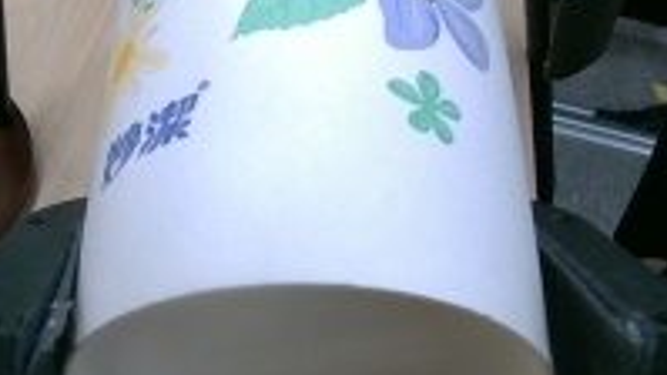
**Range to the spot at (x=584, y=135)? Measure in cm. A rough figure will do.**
143 cm

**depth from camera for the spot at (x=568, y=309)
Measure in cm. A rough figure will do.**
8 cm

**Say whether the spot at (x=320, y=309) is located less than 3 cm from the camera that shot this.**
Nope

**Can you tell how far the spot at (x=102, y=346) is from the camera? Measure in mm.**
64 mm

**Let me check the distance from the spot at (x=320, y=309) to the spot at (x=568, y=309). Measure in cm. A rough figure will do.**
3 cm

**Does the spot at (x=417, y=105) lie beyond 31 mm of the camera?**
Yep

